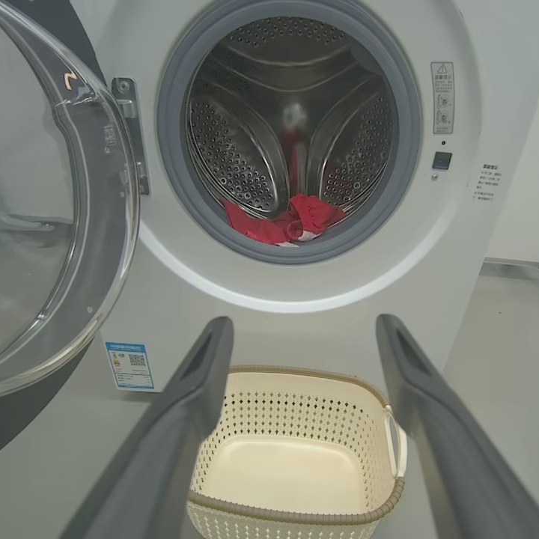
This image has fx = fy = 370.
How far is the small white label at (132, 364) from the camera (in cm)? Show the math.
Actual span ~ 6.6 cm
Edge pixels: (111, 369), (149, 362)
Span in the image = sqrt((149 - 111)**2 + (369 - 362)**2) = 39 px
Depth = focal length * actual span / span in the image = 370 * 6.6 / 39 = 62.6 cm
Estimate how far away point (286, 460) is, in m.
0.584
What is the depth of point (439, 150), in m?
0.466
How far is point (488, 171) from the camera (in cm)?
46.4
